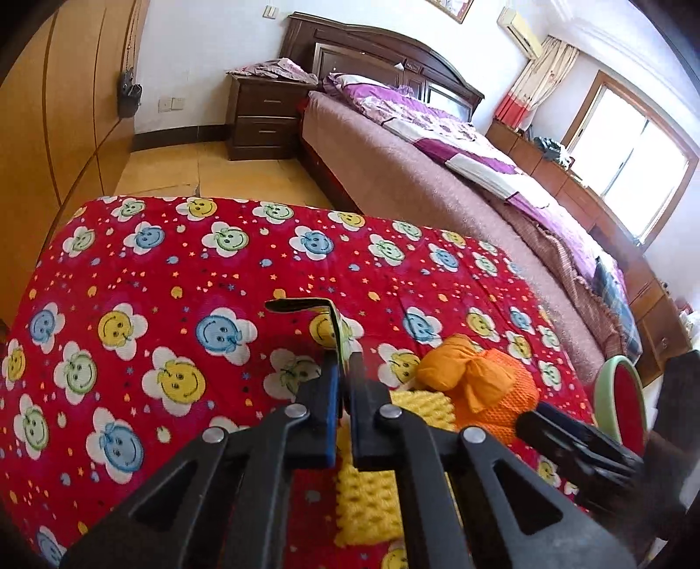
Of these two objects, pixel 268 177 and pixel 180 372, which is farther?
pixel 268 177

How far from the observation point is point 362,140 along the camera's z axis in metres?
0.98

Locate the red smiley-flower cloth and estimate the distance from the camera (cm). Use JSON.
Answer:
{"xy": [175, 280], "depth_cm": 16.2}

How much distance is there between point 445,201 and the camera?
75.3 centimetres

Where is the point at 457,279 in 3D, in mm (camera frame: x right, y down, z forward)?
(115, -10, 263)

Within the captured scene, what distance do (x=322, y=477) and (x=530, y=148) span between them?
11.134 feet

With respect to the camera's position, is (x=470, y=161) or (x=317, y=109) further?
(x=317, y=109)

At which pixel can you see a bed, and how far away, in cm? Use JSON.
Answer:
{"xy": [459, 175], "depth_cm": 91.1}

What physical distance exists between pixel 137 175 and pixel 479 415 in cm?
166.7

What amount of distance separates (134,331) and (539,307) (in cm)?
42.1

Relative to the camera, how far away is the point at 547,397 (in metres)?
0.20

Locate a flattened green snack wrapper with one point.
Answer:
[334, 326]

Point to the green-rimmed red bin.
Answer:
(621, 402)

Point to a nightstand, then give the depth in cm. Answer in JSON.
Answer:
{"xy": [262, 118], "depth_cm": 122.7}

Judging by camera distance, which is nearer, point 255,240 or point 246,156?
point 255,240

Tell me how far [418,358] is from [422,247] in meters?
0.14

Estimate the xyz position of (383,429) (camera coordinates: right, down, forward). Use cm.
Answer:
(1.1, 4.3, 7.4)

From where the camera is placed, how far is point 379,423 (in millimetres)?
76

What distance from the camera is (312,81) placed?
1216 millimetres

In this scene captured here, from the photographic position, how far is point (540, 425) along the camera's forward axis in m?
0.11

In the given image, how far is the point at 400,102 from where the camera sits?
134.1 centimetres

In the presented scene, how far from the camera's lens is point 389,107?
120.3 centimetres
